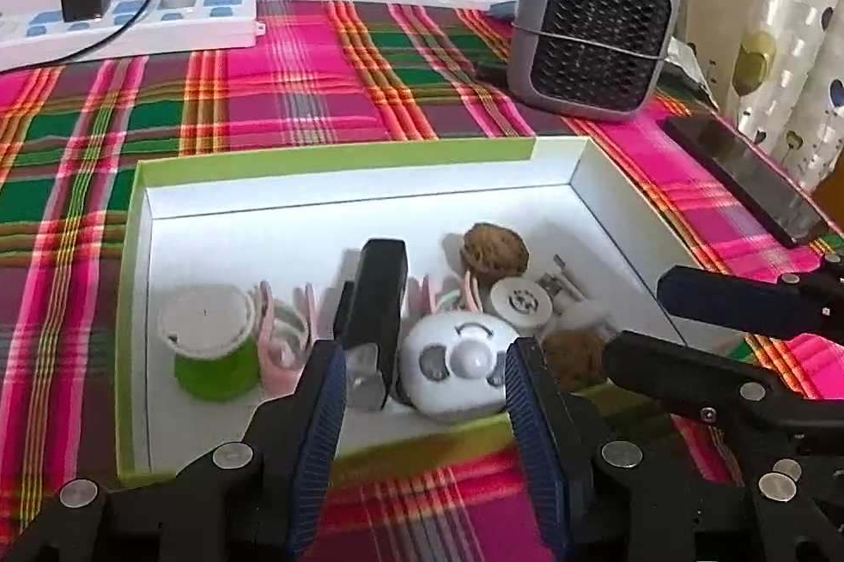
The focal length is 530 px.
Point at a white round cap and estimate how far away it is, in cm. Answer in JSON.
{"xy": [520, 301], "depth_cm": 21.3}
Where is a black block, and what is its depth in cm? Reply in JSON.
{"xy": [376, 313], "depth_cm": 18.6}
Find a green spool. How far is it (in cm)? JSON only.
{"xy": [214, 343], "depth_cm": 15.7}
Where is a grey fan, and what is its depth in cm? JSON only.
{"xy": [590, 22], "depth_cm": 34.3}
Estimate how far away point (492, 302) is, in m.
0.210
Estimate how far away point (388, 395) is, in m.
0.187
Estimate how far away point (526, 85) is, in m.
0.376
